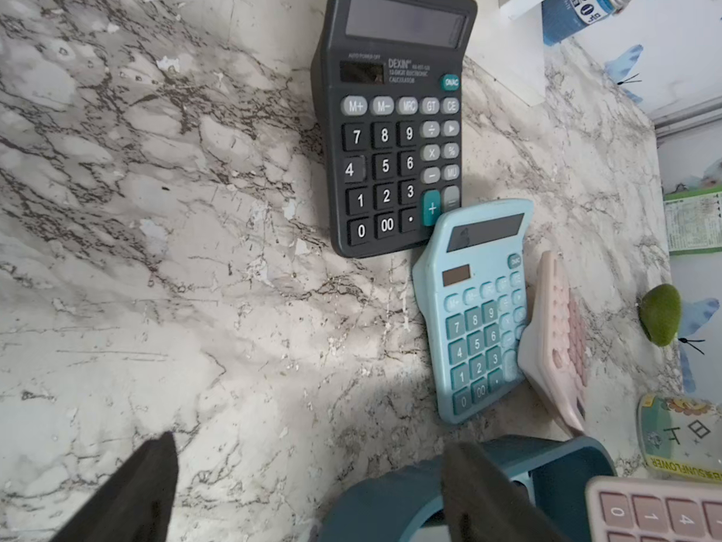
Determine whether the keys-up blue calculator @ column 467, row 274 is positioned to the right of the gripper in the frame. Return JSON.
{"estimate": true}
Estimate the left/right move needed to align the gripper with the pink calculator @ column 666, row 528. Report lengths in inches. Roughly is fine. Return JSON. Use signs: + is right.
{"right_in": 8}
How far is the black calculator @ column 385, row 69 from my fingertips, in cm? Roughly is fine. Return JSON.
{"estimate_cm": 20}
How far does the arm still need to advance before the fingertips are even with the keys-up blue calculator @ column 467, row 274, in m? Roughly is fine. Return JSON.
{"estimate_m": 0.18}
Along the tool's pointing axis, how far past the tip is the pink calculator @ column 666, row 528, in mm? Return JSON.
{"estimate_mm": 66}
